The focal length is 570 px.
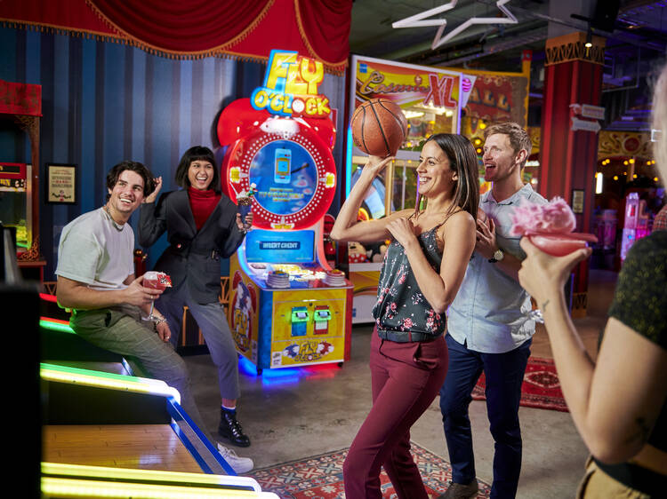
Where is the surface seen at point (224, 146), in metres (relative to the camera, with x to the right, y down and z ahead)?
(-0.89, -0.85, 4.67)

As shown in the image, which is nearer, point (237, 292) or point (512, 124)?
point (512, 124)

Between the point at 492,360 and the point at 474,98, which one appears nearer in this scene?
the point at 492,360

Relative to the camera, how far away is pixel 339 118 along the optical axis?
217 inches

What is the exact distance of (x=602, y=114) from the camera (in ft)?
23.4

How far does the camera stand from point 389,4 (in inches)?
315

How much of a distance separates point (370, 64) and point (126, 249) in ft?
13.2

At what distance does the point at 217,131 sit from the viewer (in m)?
4.86

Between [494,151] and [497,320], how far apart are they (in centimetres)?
72

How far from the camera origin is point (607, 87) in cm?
1086

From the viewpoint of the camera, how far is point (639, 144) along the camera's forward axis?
13.7 m

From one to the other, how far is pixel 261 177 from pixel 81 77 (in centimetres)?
159

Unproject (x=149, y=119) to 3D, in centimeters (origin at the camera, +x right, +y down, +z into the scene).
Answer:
(-151, -107, 468)

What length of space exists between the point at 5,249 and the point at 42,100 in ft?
11.9

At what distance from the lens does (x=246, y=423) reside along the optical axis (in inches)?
141

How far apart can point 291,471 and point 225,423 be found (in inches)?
21.6

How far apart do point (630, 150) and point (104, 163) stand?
12.9 metres

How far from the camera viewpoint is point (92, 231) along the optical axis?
8.11 feet

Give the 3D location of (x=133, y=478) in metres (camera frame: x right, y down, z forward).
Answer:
(-0.44, 0.51, 1.26)

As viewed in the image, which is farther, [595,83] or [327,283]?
[595,83]

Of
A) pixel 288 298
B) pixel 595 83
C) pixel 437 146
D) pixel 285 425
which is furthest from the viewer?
pixel 595 83

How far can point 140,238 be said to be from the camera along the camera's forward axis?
11.1 ft

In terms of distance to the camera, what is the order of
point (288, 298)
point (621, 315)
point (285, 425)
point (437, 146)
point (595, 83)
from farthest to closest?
point (595, 83)
point (288, 298)
point (285, 425)
point (437, 146)
point (621, 315)
